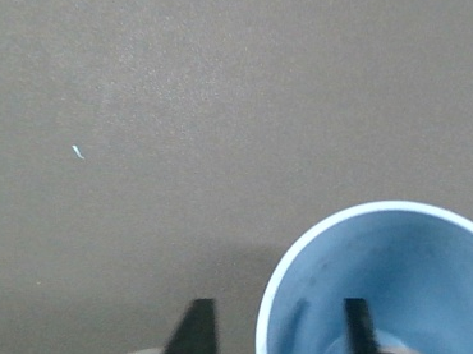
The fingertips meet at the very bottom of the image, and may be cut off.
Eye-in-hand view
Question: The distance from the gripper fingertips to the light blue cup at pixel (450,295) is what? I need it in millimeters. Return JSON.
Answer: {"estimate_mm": 59}

